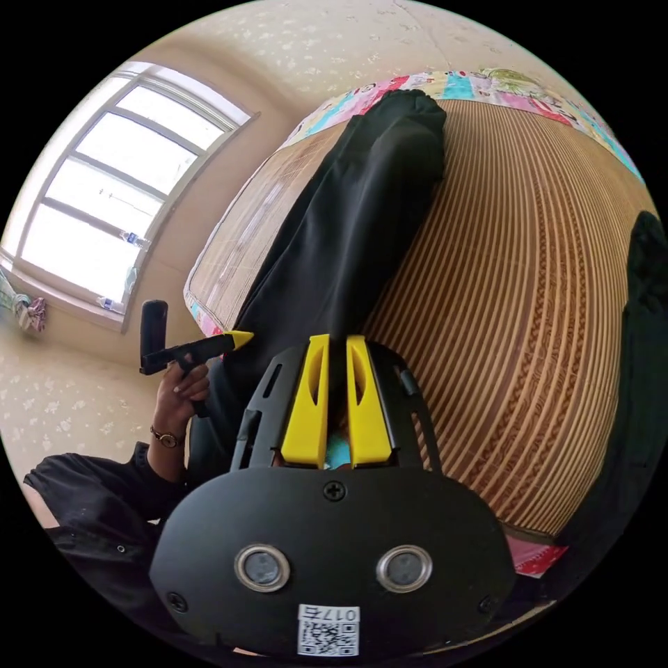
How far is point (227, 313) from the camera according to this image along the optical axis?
0.41 metres

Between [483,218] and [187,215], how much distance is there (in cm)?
154.9

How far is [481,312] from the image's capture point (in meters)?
0.15

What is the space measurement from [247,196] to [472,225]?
2.778ft

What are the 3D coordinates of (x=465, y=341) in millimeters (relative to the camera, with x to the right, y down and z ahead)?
(125, 0, 154)

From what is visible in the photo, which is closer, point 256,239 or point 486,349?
point 486,349

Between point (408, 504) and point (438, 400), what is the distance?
139 mm

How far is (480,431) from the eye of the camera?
4.96 inches

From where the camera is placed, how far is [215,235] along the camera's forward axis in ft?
2.35

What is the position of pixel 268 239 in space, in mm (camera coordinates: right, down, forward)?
(-136, -227, 391)

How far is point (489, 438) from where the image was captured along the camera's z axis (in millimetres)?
119

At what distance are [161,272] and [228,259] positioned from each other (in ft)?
3.20

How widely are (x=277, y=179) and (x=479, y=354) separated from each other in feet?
2.41

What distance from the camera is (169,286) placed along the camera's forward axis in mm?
1040

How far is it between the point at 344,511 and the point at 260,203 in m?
0.72

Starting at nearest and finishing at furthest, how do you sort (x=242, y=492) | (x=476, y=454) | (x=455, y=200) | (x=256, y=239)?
(x=242, y=492), (x=476, y=454), (x=455, y=200), (x=256, y=239)

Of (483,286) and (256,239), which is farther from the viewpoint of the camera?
(256,239)

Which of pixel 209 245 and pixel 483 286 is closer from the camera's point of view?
pixel 483 286

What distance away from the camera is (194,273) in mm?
728

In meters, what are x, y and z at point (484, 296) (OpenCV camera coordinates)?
(0.150, -0.043, 0.150)

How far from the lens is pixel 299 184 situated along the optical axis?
406mm

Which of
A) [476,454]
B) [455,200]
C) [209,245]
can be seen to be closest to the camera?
[476,454]

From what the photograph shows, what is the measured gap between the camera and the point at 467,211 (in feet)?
0.56
